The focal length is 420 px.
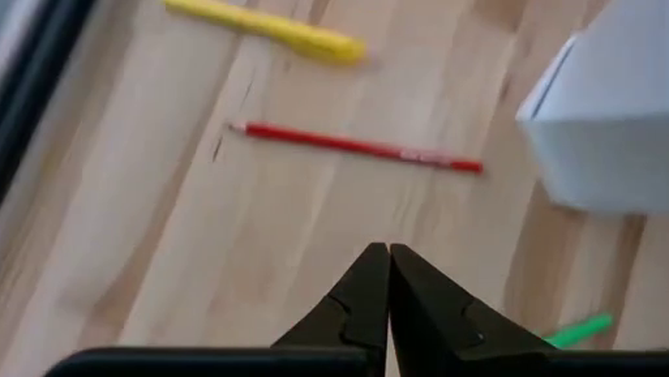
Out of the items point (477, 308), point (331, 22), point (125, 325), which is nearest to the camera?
point (477, 308)

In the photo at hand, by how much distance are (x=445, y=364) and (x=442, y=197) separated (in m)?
0.227

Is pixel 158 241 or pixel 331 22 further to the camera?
pixel 331 22

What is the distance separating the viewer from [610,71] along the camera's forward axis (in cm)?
19.6

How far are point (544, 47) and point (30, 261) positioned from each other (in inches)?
14.49

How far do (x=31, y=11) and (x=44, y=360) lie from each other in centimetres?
20.9

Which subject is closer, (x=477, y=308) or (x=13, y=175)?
(x=477, y=308)

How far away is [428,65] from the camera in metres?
0.292

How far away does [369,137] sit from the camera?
0.930ft

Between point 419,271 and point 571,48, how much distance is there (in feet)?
0.804

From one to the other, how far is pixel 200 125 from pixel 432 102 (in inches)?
6.13

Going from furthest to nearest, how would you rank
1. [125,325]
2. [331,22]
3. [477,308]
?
1. [331,22]
2. [125,325]
3. [477,308]

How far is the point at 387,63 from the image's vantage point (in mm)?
290

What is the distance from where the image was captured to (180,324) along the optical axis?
0.262m

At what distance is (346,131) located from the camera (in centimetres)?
28.3

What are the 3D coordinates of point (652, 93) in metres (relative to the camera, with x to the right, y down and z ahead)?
(0.130, -0.039, 0.164)

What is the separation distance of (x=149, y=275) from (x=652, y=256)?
341 millimetres

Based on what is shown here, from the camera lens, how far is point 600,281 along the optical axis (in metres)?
0.282

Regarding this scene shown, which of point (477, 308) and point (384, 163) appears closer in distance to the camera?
point (477, 308)

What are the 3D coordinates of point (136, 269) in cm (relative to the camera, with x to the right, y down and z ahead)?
(-12.1, 5.0, 26.4)

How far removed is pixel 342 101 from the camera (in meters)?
0.285

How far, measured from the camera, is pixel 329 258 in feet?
0.893

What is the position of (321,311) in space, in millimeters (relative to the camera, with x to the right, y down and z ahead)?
(-2, 20, 69)
